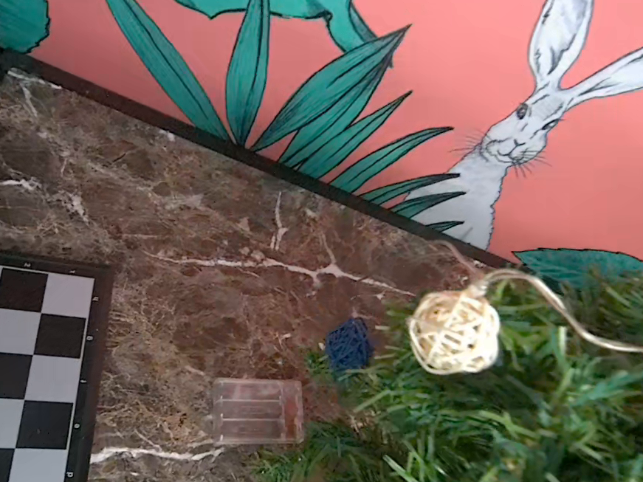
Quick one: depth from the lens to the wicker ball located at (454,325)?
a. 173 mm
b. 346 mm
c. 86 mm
a.
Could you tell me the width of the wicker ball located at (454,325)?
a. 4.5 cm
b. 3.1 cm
b.
